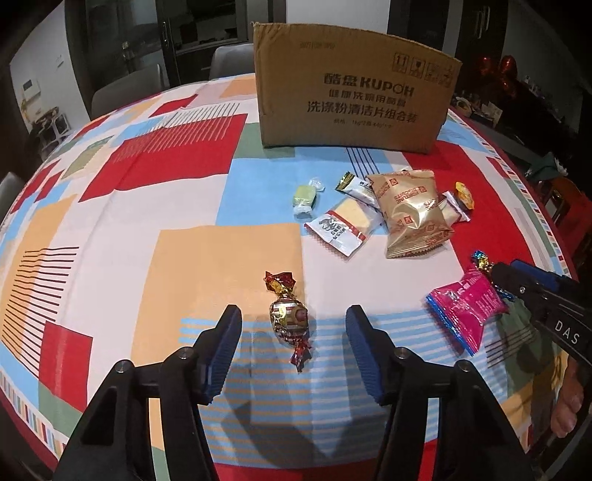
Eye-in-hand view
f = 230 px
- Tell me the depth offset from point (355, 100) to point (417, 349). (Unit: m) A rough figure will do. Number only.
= -0.07
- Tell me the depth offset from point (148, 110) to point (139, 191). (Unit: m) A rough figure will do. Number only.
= -0.19
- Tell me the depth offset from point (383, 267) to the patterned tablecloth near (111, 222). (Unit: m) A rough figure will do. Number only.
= 0.03
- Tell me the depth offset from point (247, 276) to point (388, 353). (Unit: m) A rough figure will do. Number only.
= -0.08
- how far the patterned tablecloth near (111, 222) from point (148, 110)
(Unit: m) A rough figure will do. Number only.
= 0.43
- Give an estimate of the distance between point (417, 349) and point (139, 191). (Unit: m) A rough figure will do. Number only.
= 0.31
